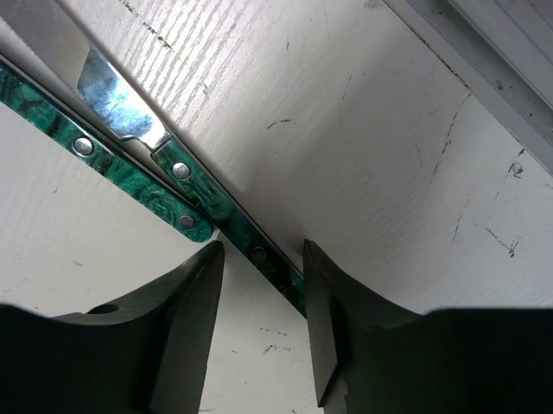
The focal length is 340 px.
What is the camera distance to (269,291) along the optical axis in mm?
162

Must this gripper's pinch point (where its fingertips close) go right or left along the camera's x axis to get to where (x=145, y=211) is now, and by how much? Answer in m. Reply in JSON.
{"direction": "left", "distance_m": 0.050}

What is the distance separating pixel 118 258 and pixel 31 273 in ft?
0.146

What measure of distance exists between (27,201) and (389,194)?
6.01 inches

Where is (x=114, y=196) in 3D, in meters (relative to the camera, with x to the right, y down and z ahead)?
(-0.068, -0.007, 0.141)

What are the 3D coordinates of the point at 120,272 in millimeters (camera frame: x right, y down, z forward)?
(-73, 28, 158)

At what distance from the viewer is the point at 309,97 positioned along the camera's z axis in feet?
0.405

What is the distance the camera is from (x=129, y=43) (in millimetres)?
116

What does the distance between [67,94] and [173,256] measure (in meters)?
0.077

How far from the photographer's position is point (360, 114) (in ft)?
0.413

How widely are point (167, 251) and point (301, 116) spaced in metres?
0.084

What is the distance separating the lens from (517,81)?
13.3cm

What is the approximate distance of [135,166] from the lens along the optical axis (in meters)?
0.128

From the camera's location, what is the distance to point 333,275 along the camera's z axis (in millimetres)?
103

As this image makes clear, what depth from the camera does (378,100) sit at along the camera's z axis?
0.124 m

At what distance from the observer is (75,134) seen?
0.122m

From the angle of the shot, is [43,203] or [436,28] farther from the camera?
[43,203]

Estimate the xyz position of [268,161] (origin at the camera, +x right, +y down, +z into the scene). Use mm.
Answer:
(-3, -20, 134)

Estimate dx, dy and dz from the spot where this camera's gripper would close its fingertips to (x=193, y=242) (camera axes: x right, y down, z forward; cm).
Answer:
(-3.1, -0.3, 0.1)

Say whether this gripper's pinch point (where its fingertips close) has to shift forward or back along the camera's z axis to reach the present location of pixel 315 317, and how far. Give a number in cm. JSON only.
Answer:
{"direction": "back", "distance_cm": 4.9}

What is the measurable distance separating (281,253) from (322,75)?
75 millimetres

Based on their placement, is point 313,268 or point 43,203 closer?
point 313,268

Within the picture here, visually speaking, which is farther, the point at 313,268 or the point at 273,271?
the point at 273,271

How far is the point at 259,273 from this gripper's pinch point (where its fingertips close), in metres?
0.015

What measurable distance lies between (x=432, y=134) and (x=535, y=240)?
0.073 m
